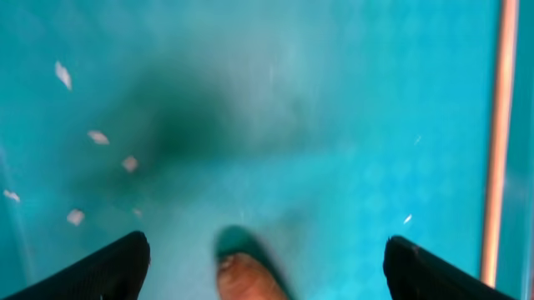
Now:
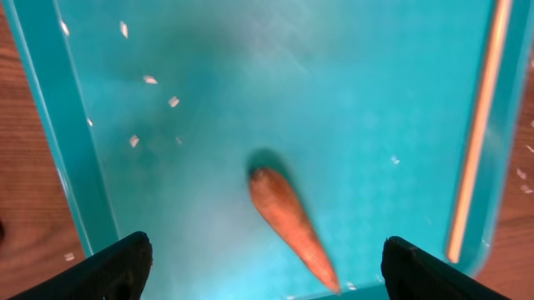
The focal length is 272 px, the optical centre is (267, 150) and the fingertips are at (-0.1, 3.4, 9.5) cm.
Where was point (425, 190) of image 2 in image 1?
[446, 248]
